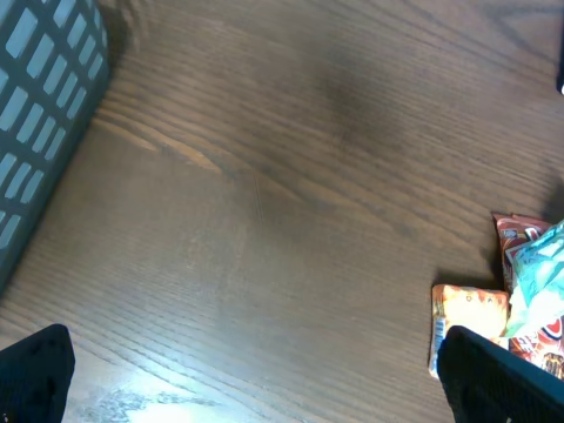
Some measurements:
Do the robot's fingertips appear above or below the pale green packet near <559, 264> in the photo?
The robot's fingertips appear below the pale green packet near <559, 264> in the photo.
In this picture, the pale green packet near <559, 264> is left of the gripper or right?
I'm going with right.
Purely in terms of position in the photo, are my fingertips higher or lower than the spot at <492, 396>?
In the photo, the fingertips appear higher than the spot at <492, 396>.
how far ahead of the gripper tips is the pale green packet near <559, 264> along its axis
About 17.1 cm.
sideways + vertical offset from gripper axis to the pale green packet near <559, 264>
It's 23.3 cm right and 9.1 cm down in the gripper's frame.
